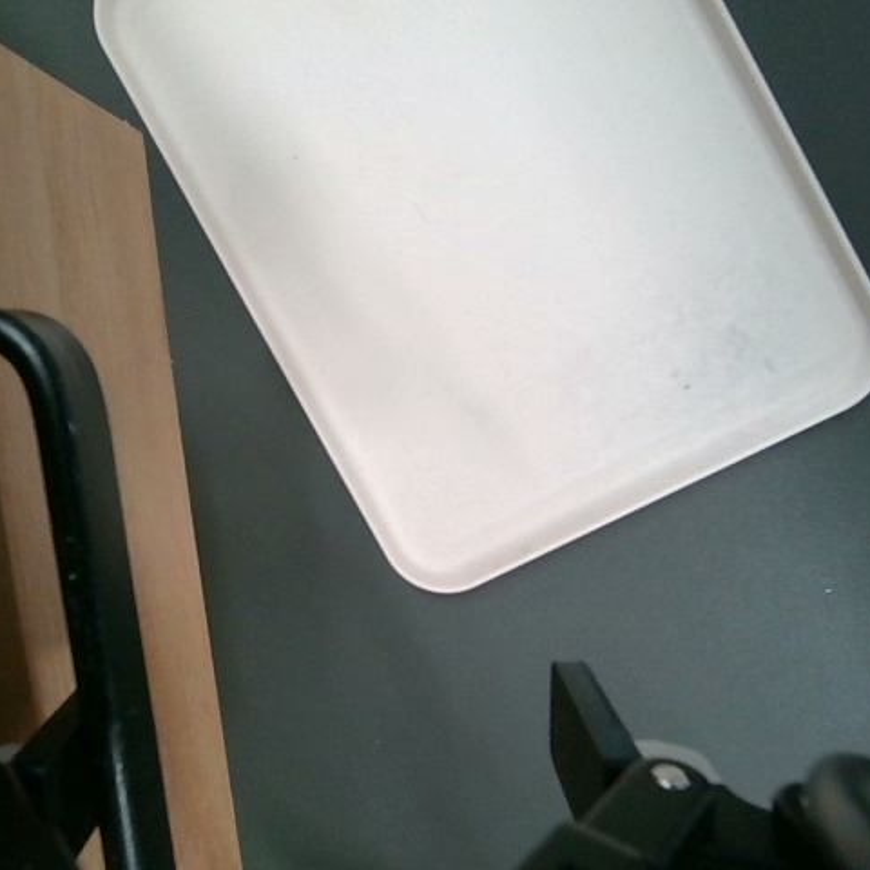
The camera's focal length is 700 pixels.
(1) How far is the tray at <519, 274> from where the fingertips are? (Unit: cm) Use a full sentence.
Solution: From the fingertips, the distance to the tray at <519, 274> comes to 25.6 cm.
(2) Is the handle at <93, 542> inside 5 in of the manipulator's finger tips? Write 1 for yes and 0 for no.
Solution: 1
